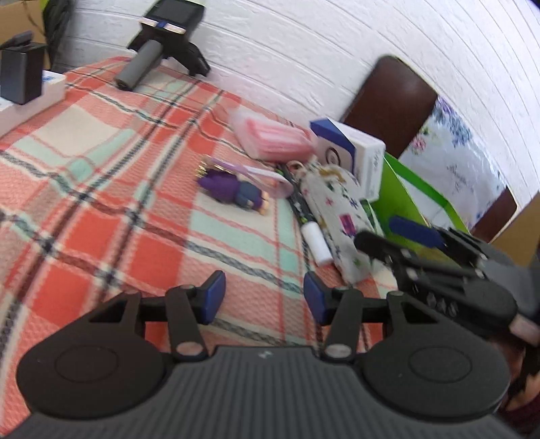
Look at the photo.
| distance camera to the spot at (457, 209) | 61.9cm |
| line length the purple doll at (236, 192) to the white-and-blue box at (351, 152) | 14.0cm |
| farther object (the floral fabric pouch at (338, 209) | the plaid cloth at (101, 203)) | The floral fabric pouch |
| depth reading for the white-capped pen at (316, 241) | 22.8cm |
| far object the purple doll at (236, 192) vs the pink pack at (270, 138) | The pink pack |
| Euclidean distance the plaid cloth at (101, 203) to the pink pack at (270, 138) | 20.1cm |
| the white-and-blue box at (351, 152) vs the spot at (349, 262) nearer | The spot at (349, 262) |
